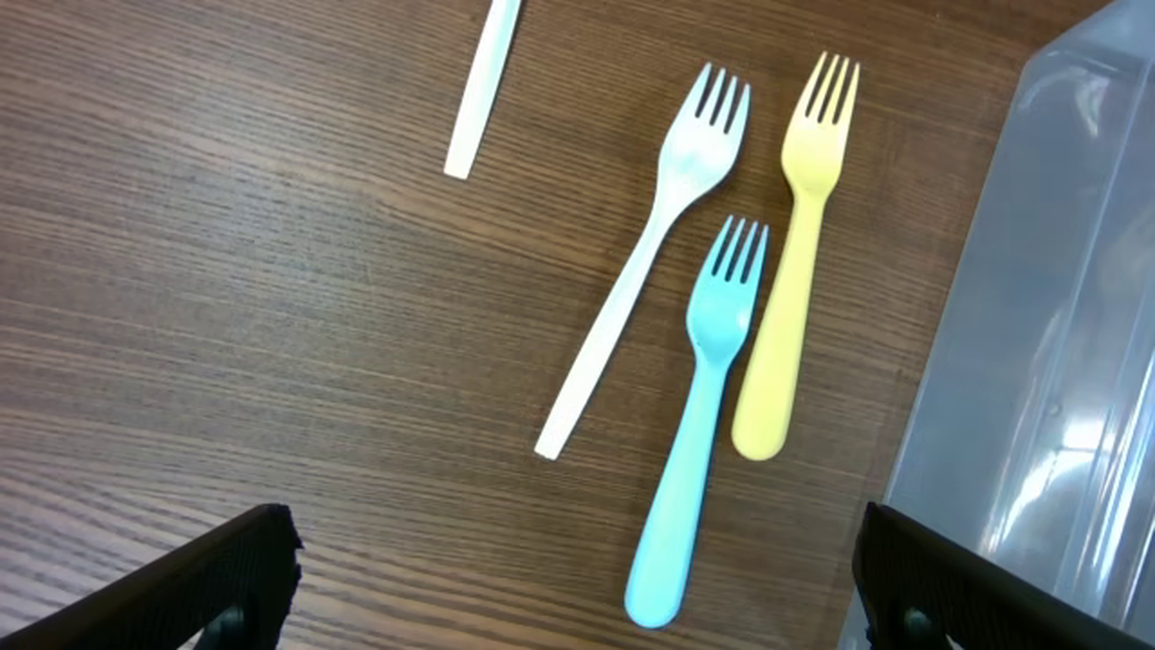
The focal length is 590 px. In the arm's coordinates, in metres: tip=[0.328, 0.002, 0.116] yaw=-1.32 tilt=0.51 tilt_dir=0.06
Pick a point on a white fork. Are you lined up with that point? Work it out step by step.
White fork: at (704, 138)
Spot straight below the gripper: (539, 428)
Gap right in the image ≈ 0.060 m
Gap up in the image ≈ 0.110 m
Image right, in the arm's axes = (cos(yaw), sin(yaw)) = (cos(-1.32), sin(-1.32)) = (0.248, -0.969)
Image up, in the arm's axes = (-sin(yaw), cos(yaw)) = (0.969, 0.248)
Move = gap right × image right + gap up × image up = 0.060 × (0.248, -0.969) + 0.110 × (0.969, 0.248) = (0.121, -0.031) m
New position = tip + move = (0.328, 0.002) + (0.121, -0.031) = (0.449, -0.029) m
Distance to move = √(0.121² + (-0.031)²) = 0.125 m
Lined up (within 0.02 m)? 0.125 ≥ 0.02, so no
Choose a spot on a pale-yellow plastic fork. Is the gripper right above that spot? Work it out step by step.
Pale-yellow plastic fork: at (820, 123)
Spot straight below the gripper: (539, 428)
Gap right in the image ≈ 0.111 m
Gap up in the image ≈ 0.121 m
Image right, in the arm's axes = (cos(yaw), sin(yaw)) = (cos(-1.32), sin(-1.32)) = (0.248, -0.969)
Image up, in the arm's axes = (-sin(yaw), cos(yaw)) = (0.969, 0.248)
Move = gap right × image right + gap up × image up = 0.111 × (0.248, -0.969) + 0.121 × (0.969, 0.248) = (0.145, -0.078) m
New position = tip + move = (0.328, 0.002) + (0.145, -0.078) = (0.473, -0.076) m
Distance to move = √(0.145² + (-0.078)²) = 0.165 m
Lined up (within 0.02 m)? 0.165 ≥ 0.02, so no
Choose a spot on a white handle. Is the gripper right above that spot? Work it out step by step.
White handle: at (607, 327)
Spot straight below the gripper: (539, 428)
Gap right in the image ≈ 0.025 m
Gap up in the image ≈ 0.039 m
Image right, in the arm's axes = (cos(yaw), sin(yaw)) = (cos(-1.32), sin(-1.32)) = (0.248, -0.969)
Image up, in the arm's axes = (-sin(yaw), cos(yaw)) = (0.969, 0.248)
Move = gap right × image right + gap up × image up = 0.025 × (0.248, -0.969) + 0.039 × (0.969, 0.248) = (0.044, -0.015) m
New position = tip + move = (0.328, 0.002) + (0.044, -0.015) = (0.372, -0.013) m
Distance to move = √(0.044² + (-0.015)²) = 0.046 m
Lined up (within 0.02 m)? 0.046 ≥ 0.02, so no
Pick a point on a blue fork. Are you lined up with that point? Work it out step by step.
Blue fork: at (724, 297)
Spot straight below the gripper: (539, 428)
Gap right in the image ≈ 0.071 m
Gap up in the image ≈ 0.051 m
Image right, in the arm's axes = (cos(yaw), sin(yaw)) = (cos(-1.32), sin(-1.32)) = (0.248, -0.969)
Image up, in the arm's axes = (-sin(yaw), cos(yaw)) = (0.969, 0.248)
Move = gap right × image right + gap up × image up = 0.071 × (0.248, -0.969) + 0.051 × (0.969, 0.248) = (0.067, -0.056) m
New position = tip + move = (0.328, 0.002) + (0.067, -0.056) = (0.395, -0.054) m
Distance to move = √(0.067² + (-0.056)²) = 0.087 m
Lined up (within 0.02 m)? 0.087 ≥ 0.02, so no
